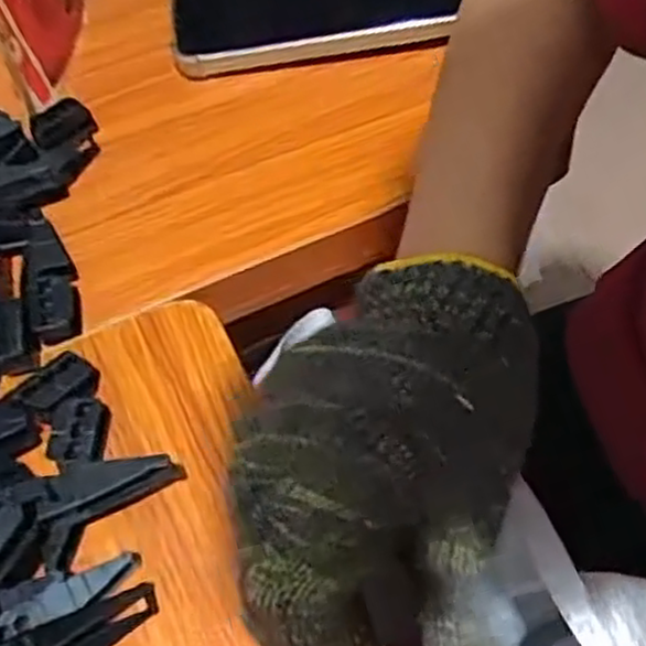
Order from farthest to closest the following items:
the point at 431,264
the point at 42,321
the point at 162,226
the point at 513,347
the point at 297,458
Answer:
1. the point at 162,226
2. the point at 42,321
3. the point at 431,264
4. the point at 513,347
5. the point at 297,458

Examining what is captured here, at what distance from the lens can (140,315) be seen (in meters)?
0.35

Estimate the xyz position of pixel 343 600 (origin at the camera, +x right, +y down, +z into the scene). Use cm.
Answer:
(0.5, 6.5, 18.0)

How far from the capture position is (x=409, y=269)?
0.837ft

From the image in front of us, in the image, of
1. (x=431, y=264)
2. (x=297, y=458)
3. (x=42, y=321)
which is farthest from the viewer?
(x=42, y=321)

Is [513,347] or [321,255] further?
[321,255]

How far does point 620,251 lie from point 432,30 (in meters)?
0.47

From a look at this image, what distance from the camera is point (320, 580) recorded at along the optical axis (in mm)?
180

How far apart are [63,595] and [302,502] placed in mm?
129

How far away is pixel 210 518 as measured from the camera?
0.29m

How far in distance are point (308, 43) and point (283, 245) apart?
0.12 metres

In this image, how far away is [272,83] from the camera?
42.7cm

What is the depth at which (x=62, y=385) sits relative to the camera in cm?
31.8

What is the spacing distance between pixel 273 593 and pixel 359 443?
1.56 inches

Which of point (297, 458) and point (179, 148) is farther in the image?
point (179, 148)

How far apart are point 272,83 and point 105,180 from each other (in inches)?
3.88

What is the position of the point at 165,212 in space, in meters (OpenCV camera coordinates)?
(-0.068, -0.049, 0.386)

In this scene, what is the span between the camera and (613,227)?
2.610 feet

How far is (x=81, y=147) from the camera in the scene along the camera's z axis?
0.41 metres

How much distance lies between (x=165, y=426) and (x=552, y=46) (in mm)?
205

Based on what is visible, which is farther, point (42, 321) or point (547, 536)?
point (42, 321)

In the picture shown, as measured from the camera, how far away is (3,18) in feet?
1.32

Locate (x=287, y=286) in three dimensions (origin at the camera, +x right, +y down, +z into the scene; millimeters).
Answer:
(-14, -16, 378)
